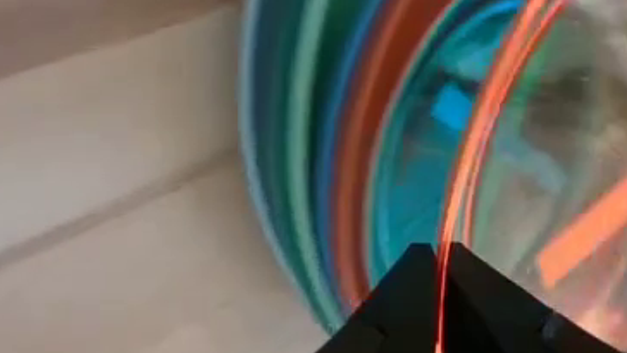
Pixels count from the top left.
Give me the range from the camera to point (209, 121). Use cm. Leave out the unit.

17.6

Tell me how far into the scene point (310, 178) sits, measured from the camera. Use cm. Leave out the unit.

15.3

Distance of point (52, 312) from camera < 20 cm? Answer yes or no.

Yes

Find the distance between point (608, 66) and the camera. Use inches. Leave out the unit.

6.1

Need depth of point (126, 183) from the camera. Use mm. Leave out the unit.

167

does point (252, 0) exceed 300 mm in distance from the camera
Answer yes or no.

No

